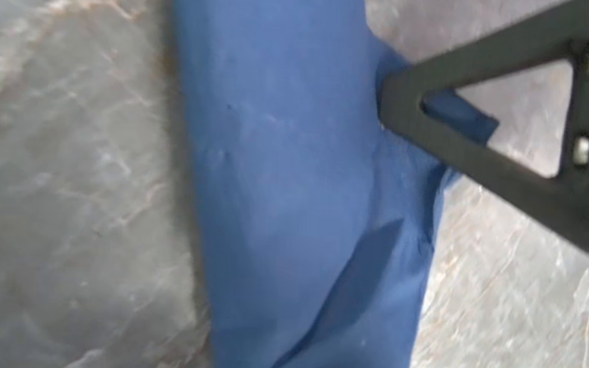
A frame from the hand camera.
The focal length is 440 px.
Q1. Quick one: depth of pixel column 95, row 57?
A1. 112 millimetres.

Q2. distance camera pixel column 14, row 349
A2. 107 millimetres.

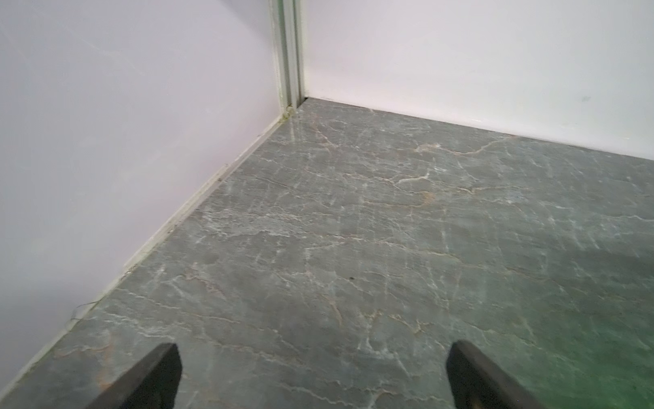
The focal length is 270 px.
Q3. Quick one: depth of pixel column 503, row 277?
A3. 228 millimetres.

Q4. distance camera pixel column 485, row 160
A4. 335 millimetres.

